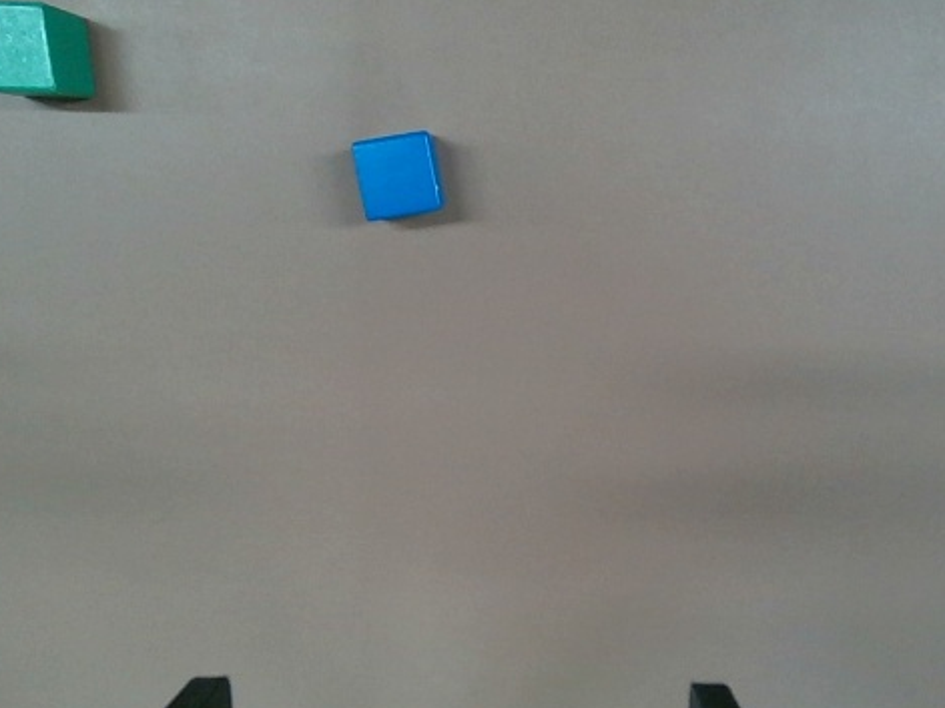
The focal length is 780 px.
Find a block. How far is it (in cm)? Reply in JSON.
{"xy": [27, 45], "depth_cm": 45.9}
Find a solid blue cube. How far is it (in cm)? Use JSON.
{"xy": [398, 169], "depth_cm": 49.2}
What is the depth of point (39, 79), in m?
0.465
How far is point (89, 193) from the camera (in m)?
0.534
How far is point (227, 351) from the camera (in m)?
0.573
